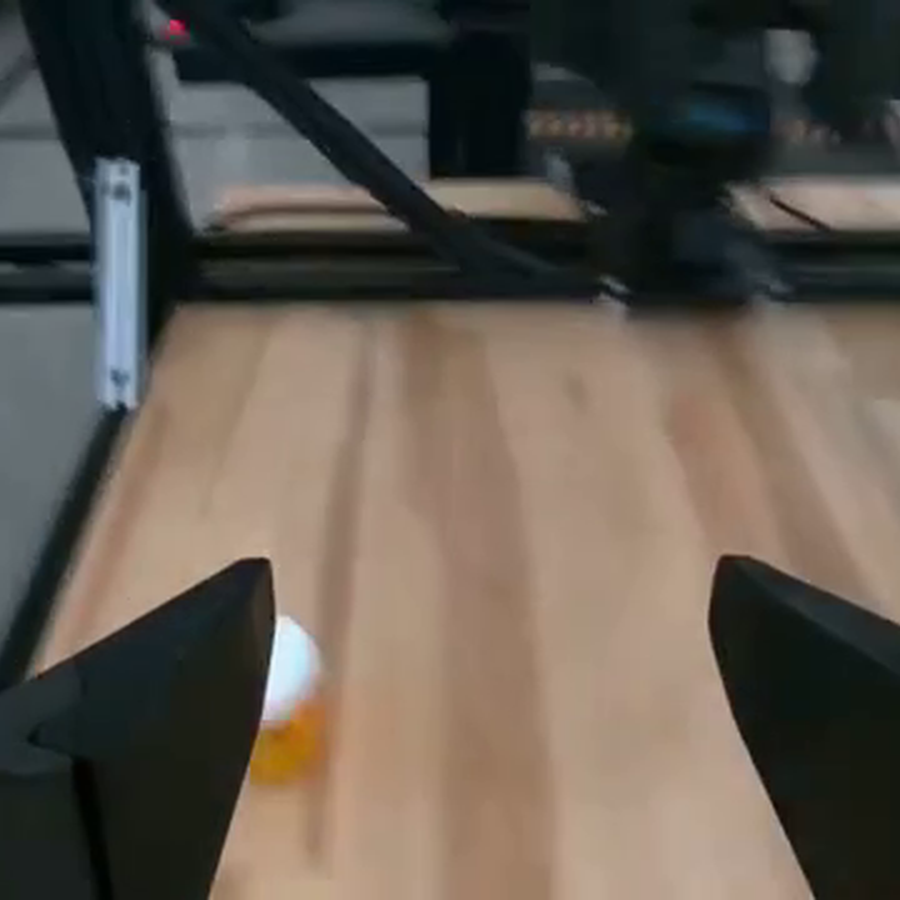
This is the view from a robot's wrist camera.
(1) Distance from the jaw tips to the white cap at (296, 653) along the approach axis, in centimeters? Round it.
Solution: 16
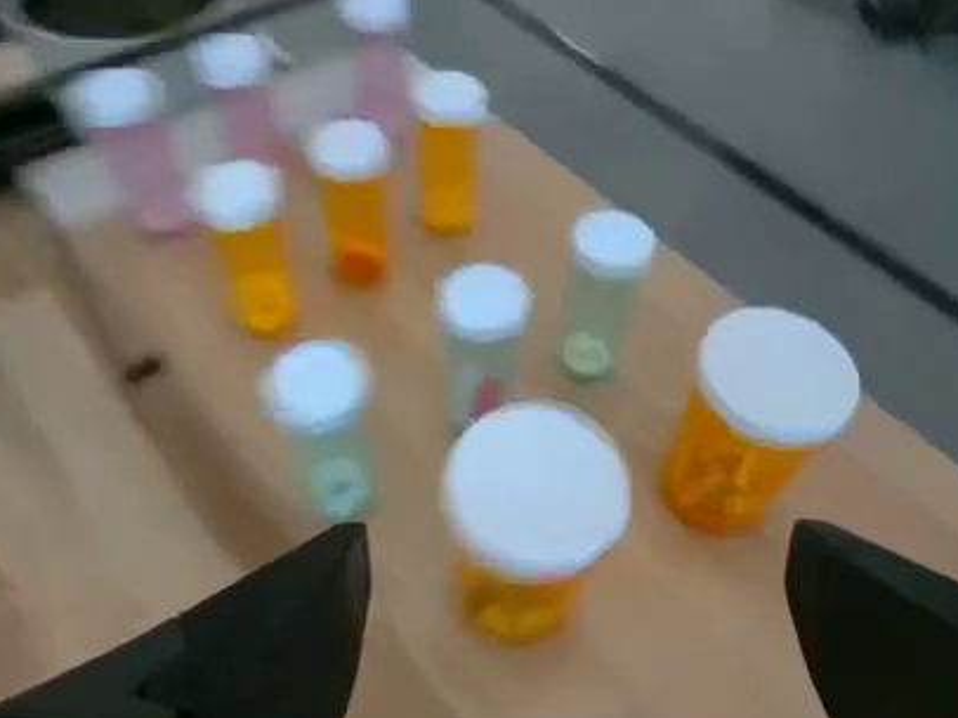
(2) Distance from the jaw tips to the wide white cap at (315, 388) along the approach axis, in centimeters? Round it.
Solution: 10
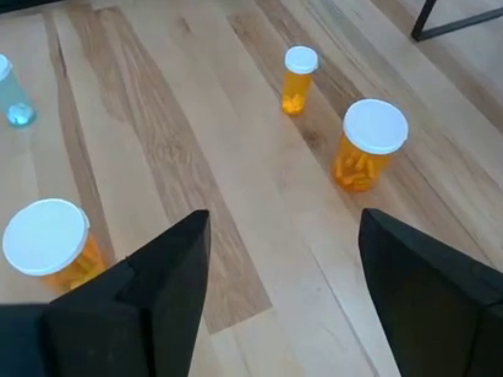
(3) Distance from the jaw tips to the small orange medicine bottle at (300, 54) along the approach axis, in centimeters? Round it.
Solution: 24
